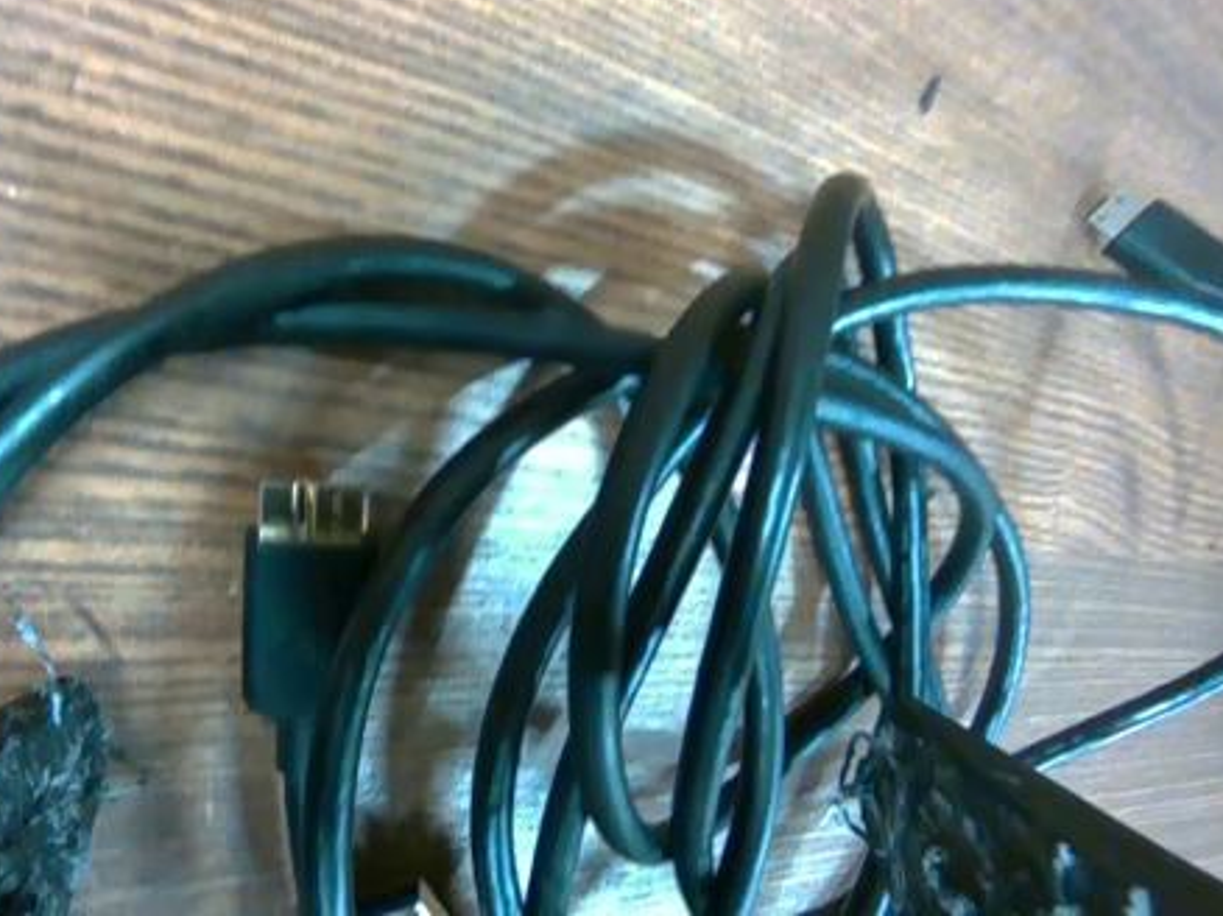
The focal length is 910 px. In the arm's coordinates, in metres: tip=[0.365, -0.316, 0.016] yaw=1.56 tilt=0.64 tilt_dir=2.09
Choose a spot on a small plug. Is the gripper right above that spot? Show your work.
Small plug: pixel (1160, 247)
Where the gripper would land: (377, 650)
Error right in the image ≈ 0.170 m
Error up in the image ≈ 0.056 m
Image right, in the arm's axes = (cos(yaw), sin(yaw)) = (cos(1.56), sin(1.56)) = (0.011, 1.000)
Image up, in the arm's axes = (-sin(yaw), cos(yaw)) = (-1.000, 0.011)
Move = error right × image right + error up × image up = 0.170 × (0.011, 1.000) + 0.056 × (-1.000, 0.011) = (-0.054, 0.171) m
Goal = tip + move = (0.365, -0.316) + (-0.054, 0.171) = (0.311, -0.145) m
Length of the move = √((-0.054)² + 0.171²) = 0.179 m
Lined up (within 0.02 m)? 0.179 ≥ 0.02, so no
